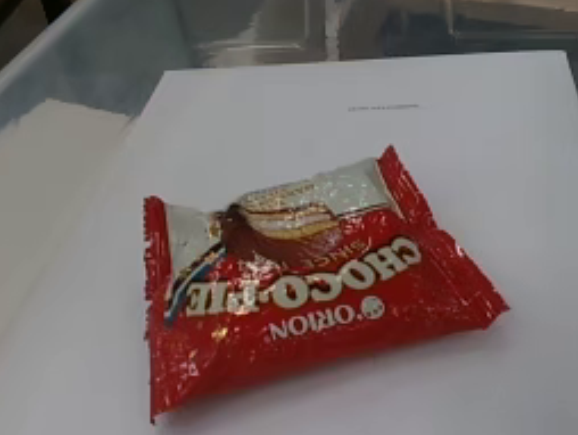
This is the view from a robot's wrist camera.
distance from camera to the red snack packet at (310, 288)? Use a full sentence.
The photo places the red snack packet at (310, 288) at a depth of 22.5 cm.
distance from camera to the spot at pixel (53, 376)? Use a full sentence.
The spot at pixel (53, 376) has a depth from the camera of 23.8 cm.
How far back from the lens is the spot at pixel (310, 160)? Use a full sentence.
The spot at pixel (310, 160) is at a depth of 31.8 cm.
which of the spot at pixel (565, 413) and the spot at pixel (551, 242) does the camera see from farther away
Use a full sentence.
Of the spot at pixel (565, 413) and the spot at pixel (551, 242), the camera is farther from the spot at pixel (551, 242).
Determine whether the spot at pixel (133, 411) or the spot at pixel (71, 30) is closer to the camera. Use a full sentence.
The nearer to the camera, of the spot at pixel (133, 411) and the spot at pixel (71, 30), is the spot at pixel (133, 411).
The spot at pixel (551, 242) and the spot at pixel (71, 30): distance? Use a full sentence.
From the spot at pixel (551, 242) to the spot at pixel (71, 30) it is 25.0 cm.
Depth estimate for the spot at pixel (306, 417), please. Use a full sentence.
The depth at the spot at pixel (306, 417) is 21.6 cm.
